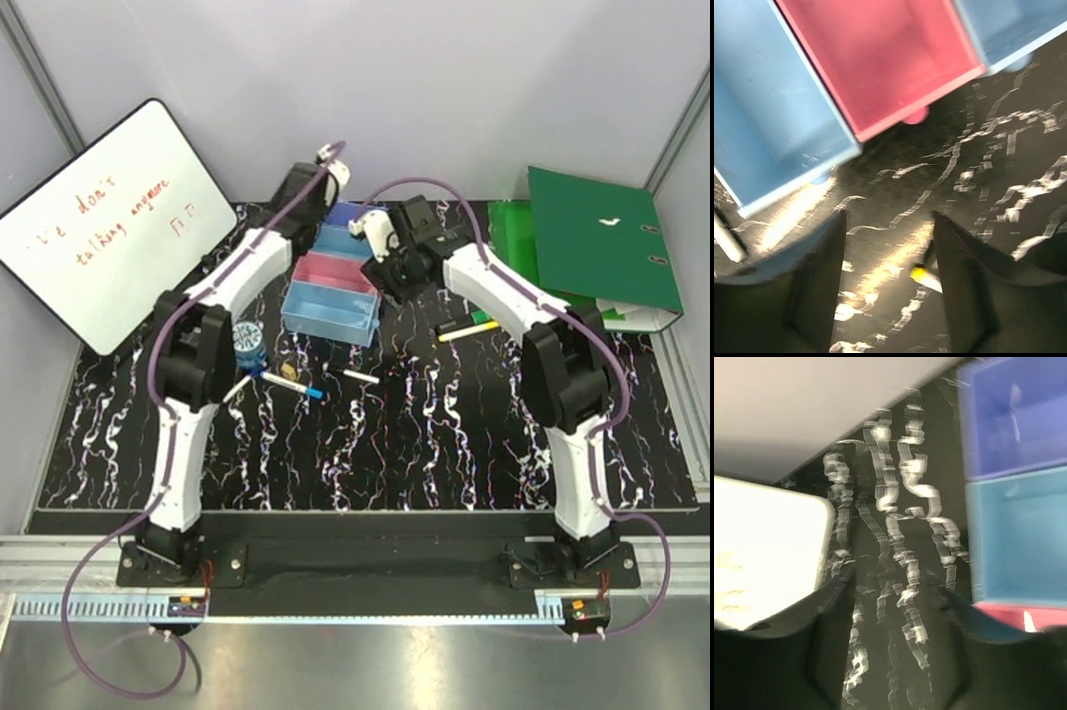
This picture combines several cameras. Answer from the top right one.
how far sideways is the blue plastic box at (x=742, y=110) from the tool tip
=> Left 0.107 metres.
Sideways adjustment for the pink plastic box at (x=881, y=58)?
=> Left 0.005 metres.
Is the gripper going to be short of the pink plastic box at (x=881, y=58) even after moving 0.069 metres in the direction it points? Answer yes or no.
=> Yes.
What is the remaining forward travel for the fingers to reach the blue plastic box at (x=742, y=110)?
=> 0.092 metres.
